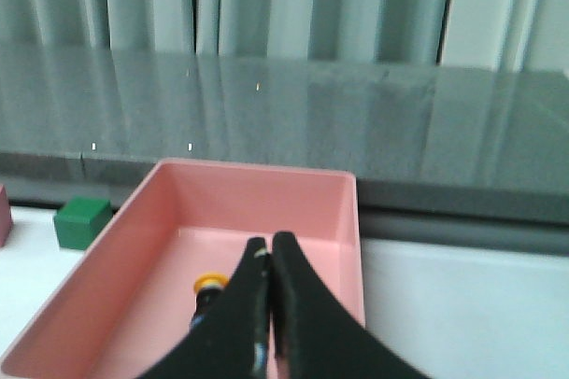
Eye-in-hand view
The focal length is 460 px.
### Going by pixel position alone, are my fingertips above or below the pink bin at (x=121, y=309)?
Above

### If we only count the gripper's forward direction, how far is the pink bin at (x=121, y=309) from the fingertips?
10.9 inches

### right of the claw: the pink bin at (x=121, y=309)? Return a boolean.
False

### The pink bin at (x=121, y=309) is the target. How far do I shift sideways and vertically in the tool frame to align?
Left: 5.8 inches / down: 9.6 inches

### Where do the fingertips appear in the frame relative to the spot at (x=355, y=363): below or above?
Above

